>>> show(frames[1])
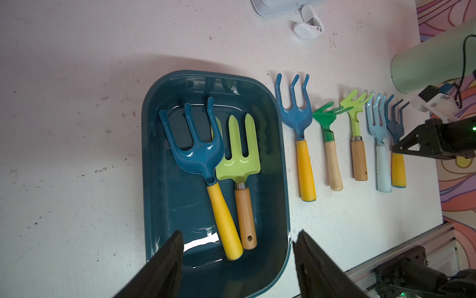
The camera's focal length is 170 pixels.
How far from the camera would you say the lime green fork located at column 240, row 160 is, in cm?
25.4
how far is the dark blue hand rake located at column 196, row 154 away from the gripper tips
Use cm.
14.9
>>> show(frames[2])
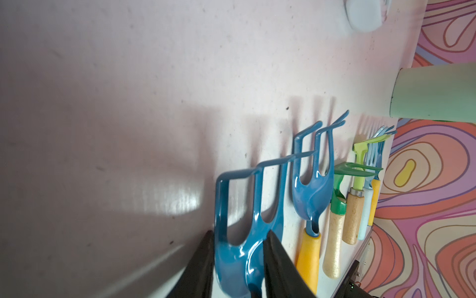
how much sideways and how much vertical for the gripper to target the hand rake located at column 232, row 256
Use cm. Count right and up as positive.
-0.3, -1.7
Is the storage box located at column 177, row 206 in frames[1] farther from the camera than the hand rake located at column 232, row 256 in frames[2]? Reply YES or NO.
YES
